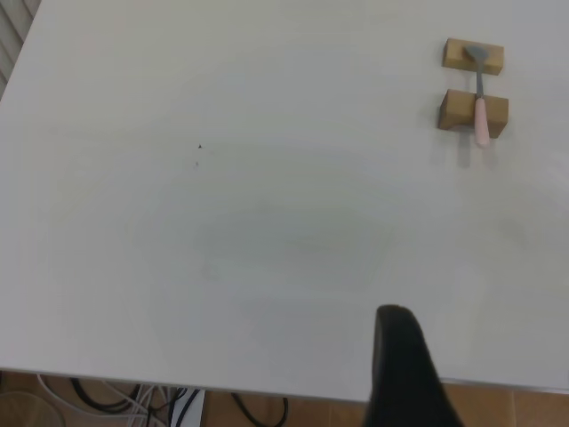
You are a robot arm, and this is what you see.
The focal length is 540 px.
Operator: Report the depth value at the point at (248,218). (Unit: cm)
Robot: around 51.2 cm
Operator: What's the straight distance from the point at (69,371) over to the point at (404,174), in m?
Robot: around 0.348 m
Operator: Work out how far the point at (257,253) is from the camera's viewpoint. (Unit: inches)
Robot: around 19.6 in
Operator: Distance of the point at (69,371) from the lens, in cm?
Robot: around 45.2 cm
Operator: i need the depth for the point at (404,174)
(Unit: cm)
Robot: around 53.5 cm
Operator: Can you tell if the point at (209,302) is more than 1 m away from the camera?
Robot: no
